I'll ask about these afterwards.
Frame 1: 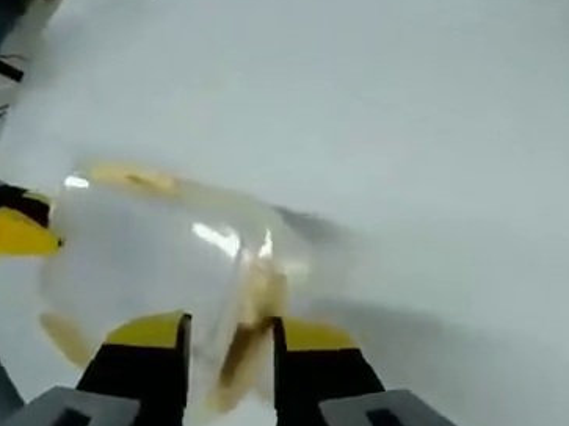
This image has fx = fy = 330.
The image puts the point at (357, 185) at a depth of 0.186 meters.
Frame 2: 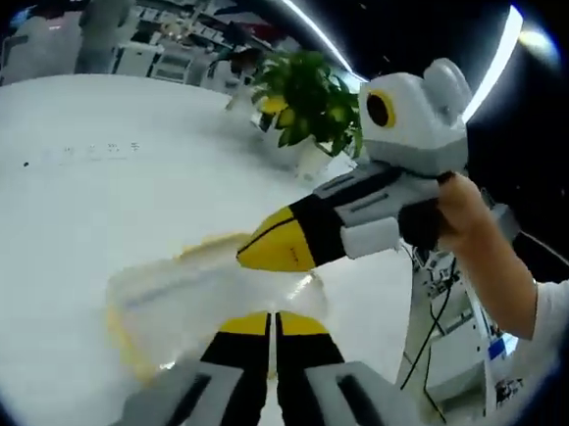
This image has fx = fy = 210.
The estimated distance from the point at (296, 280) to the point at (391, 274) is 0.354 meters.
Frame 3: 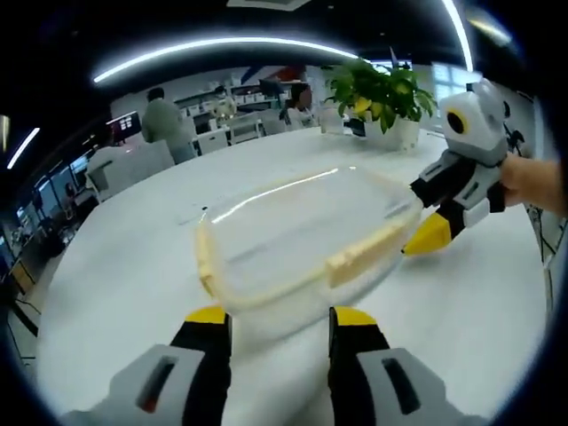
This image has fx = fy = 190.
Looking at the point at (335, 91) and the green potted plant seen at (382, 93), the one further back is the point at (335, 91).
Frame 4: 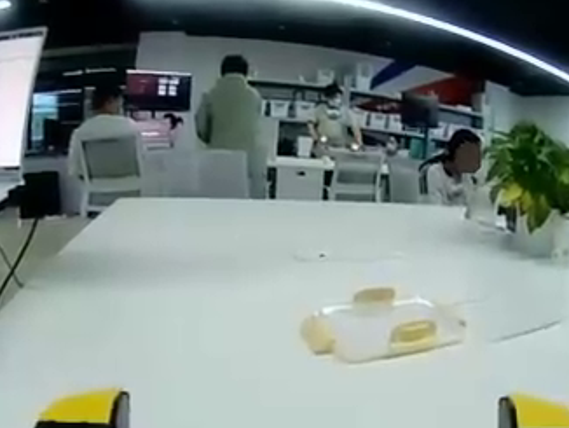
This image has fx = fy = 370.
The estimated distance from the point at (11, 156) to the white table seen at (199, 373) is 0.418 meters.
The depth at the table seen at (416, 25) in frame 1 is 0.185 meters.
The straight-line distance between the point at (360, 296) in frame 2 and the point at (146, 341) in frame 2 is 0.347 meters.
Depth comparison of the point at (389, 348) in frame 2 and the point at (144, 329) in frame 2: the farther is the point at (389, 348) in frame 2.
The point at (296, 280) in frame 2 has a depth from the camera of 0.287 meters.
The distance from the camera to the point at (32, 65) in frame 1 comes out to 0.542 meters.
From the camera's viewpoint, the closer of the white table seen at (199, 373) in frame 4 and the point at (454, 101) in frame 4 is the white table seen at (199, 373) in frame 4.
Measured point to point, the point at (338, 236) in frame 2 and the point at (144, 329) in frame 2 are 0.175 meters apart.
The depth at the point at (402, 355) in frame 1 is 0.157 meters.
